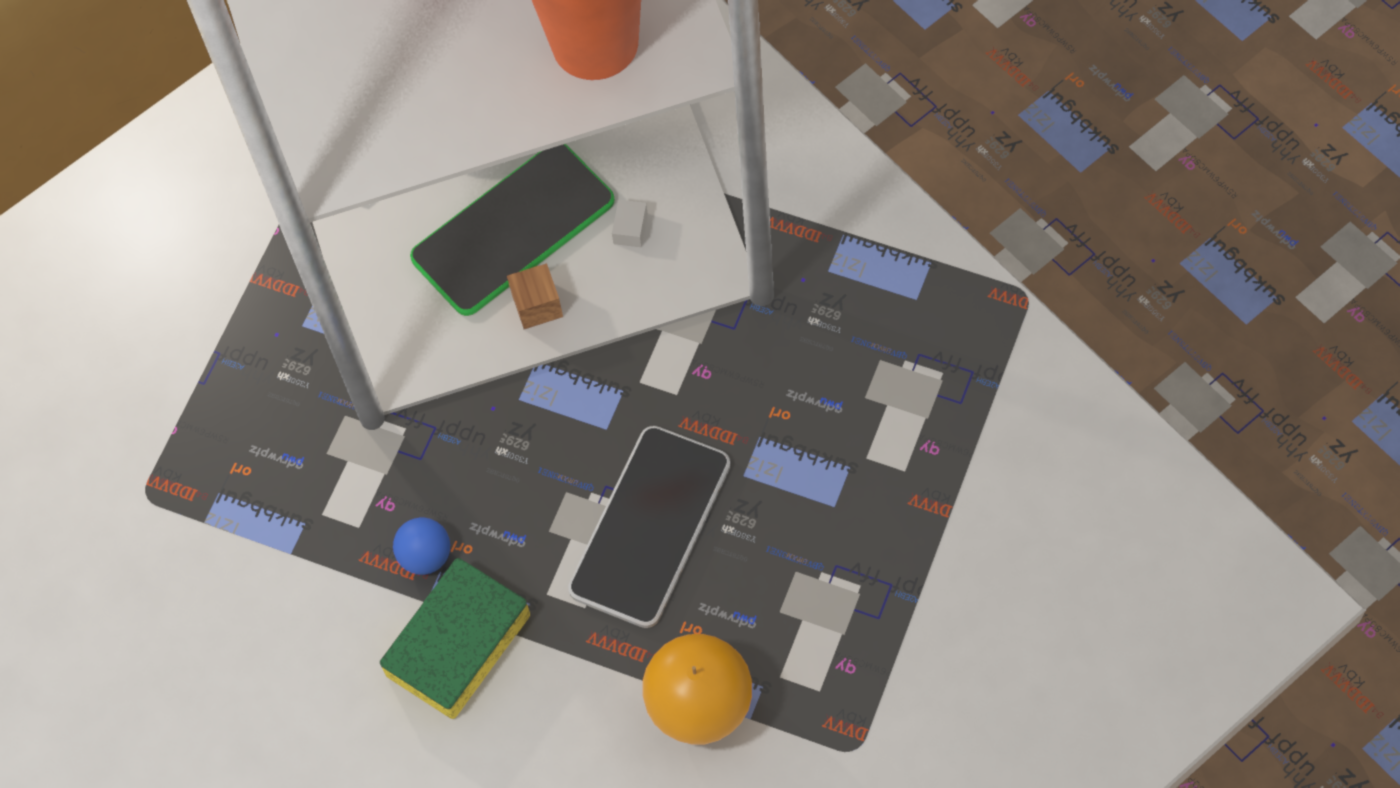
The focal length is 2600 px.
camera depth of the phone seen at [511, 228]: 6.4 ft
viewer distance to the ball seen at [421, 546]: 5.9 ft
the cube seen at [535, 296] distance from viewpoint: 6.2 ft
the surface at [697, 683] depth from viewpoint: 5.7 ft
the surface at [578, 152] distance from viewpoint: 6.5 ft
